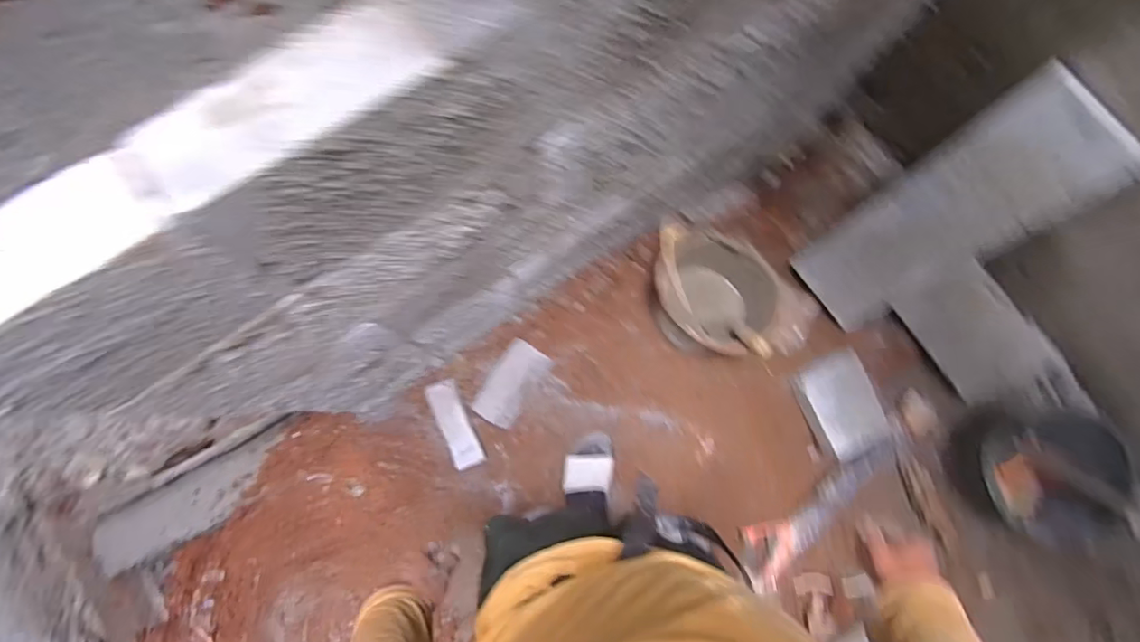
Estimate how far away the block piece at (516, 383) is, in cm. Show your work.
Endpoints: (536, 348), (486, 421)
True size ~ 20.7 cm
Size in the image = sqrt((536 - 486)**2 + (421 - 348)**2) = 88 px
Focal length ~ 540 px
Depth = focal length * true size / size in the image = 540 * 20.7 / 88 = 127.0 cm
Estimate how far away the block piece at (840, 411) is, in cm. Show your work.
Endpoints: (819, 357), (860, 448)
True size ~ 24.0 cm
Size in the image = sqrt((860 - 819)**2 + (448 - 357)**2) = 100 px
Depth = focal length * true size / size in the image = 540 * 24.0 / 100 = 129.6 cm
